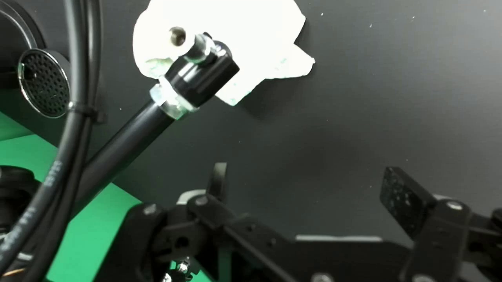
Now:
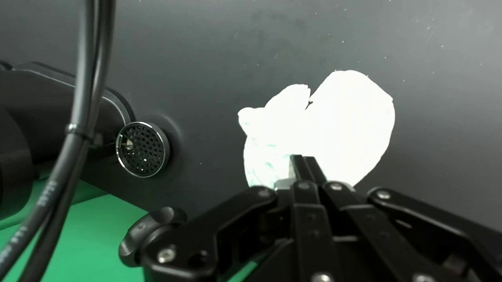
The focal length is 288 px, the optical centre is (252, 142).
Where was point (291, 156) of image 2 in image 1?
moved
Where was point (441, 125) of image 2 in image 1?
[410, 95]
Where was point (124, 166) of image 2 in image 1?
[31, 102]
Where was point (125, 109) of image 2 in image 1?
[29, 29]
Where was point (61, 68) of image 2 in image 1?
out of view
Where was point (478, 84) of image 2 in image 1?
[473, 41]
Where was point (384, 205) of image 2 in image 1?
on the gripper
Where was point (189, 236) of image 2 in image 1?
on the gripper
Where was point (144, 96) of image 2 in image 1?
[52, 16]
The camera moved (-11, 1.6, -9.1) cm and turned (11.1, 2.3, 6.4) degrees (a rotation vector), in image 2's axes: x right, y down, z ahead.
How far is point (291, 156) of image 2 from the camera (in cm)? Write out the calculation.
Match in image 1: it moved, so can't triangulate
Depth by eye: about 16.6 cm
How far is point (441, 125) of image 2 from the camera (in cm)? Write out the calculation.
Match in image 1: (410, 95)
Lens distortion: small
Corrected for the turn = (410, 95) rotated by (-11.1, -2.3, -6.4) degrees = (390, 135)
Shift in x = 390 - 441 = -51 px
Pixels from centre = 390 - 252 = 138 px
Depth = (focal length * move right - pixels from centre * move ahead) / shift = (288 * (-11) - 138 * (-9.1)) / (-51) = (-3168 - (-1255.8)) / (-51) = -1912.2 / (-51) = 37.5 cm
